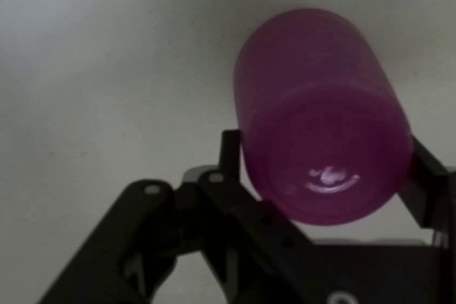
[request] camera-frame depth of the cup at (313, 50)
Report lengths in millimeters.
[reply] 157 millimeters
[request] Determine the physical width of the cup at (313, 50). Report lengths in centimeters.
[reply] 5.8 centimeters
